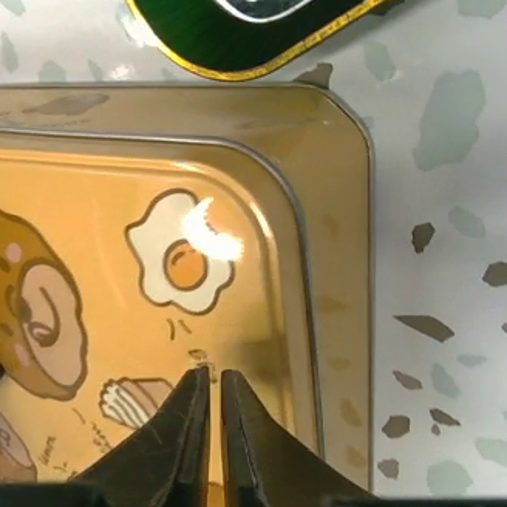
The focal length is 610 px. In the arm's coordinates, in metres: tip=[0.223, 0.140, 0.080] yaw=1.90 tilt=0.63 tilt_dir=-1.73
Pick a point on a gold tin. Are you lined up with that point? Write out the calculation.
Gold tin: at (108, 235)
Where the gripper would land, going straight down: (229, 368)
Error right in the image: about -0.034 m
Error up in the image: about 0.030 m
Image right, in the arm's axes = (cos(yaw), sin(yaw)) = (cos(1.90), sin(1.90)) = (-0.323, 0.946)
Image up, in the arm's axes = (-sin(yaw), cos(yaw)) = (-0.946, -0.323)
Move = error right * image right + error up * image up = -0.034 * (-0.323, 0.946) + 0.030 * (-0.946, -0.323) = (-0.017, -0.042) m
New position = tip + move = (0.223, 0.140) + (-0.017, -0.042) = (0.206, 0.098) m
Distance to move = sqrt((-0.017)^2 + (-0.042)^2) = 0.045 m
Lined up (within 0.02 m)? 0.045 >= 0.02, so no
